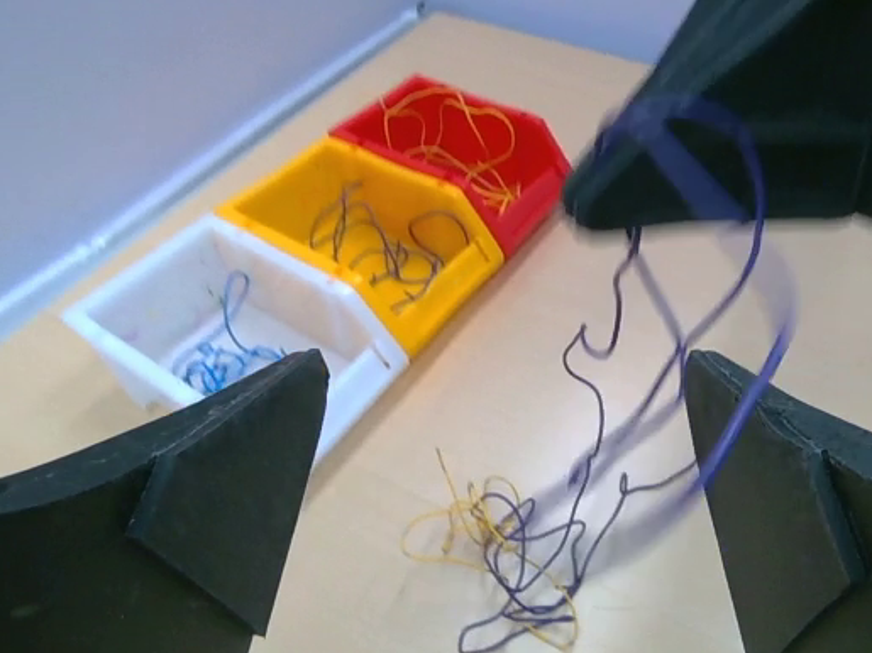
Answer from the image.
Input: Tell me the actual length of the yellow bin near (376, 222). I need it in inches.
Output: about 7.2 inches
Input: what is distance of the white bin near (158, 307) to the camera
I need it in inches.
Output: about 18.3 inches
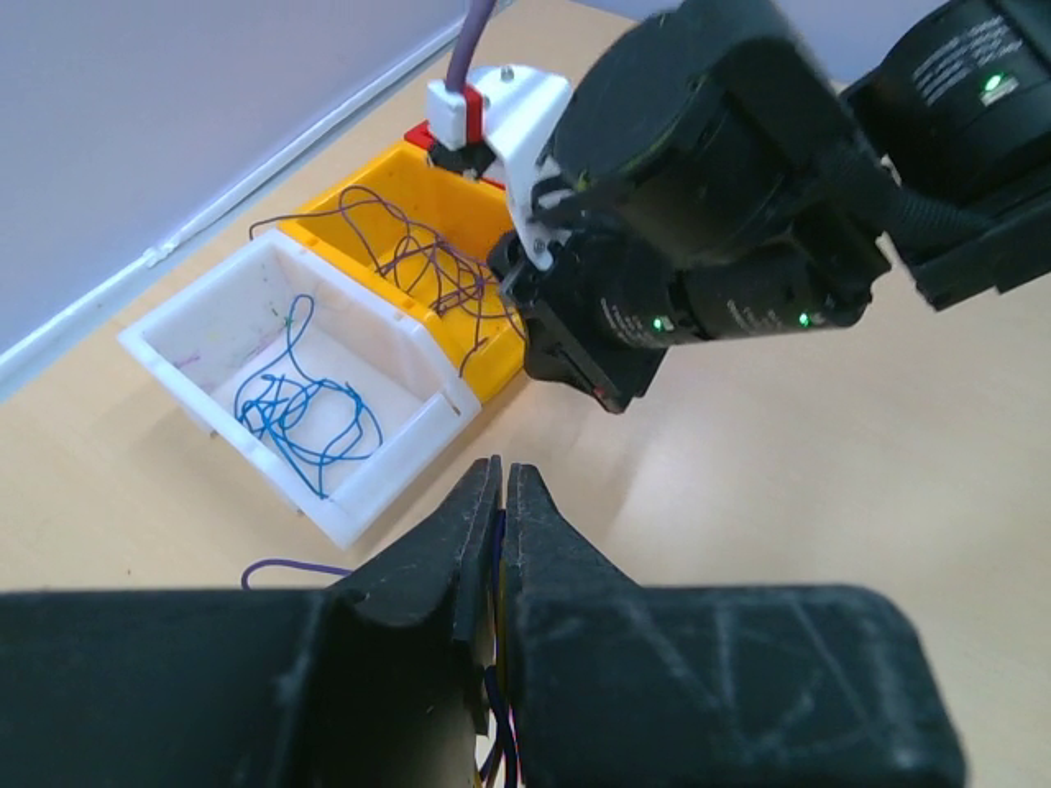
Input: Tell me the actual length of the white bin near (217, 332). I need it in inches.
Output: about 7.2 inches
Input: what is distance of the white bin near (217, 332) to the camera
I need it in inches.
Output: about 16.5 inches
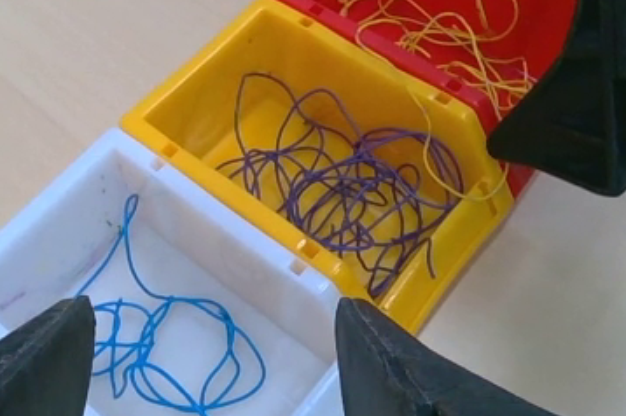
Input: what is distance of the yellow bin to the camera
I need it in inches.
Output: about 15.0 inches
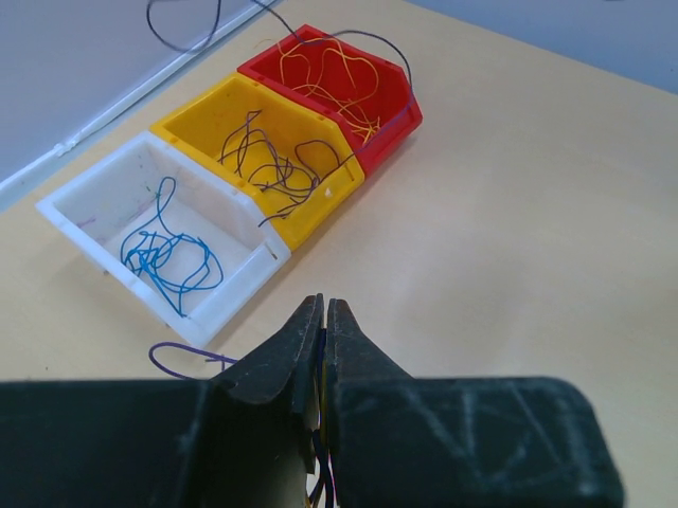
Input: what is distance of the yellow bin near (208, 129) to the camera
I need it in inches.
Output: about 17.4 inches
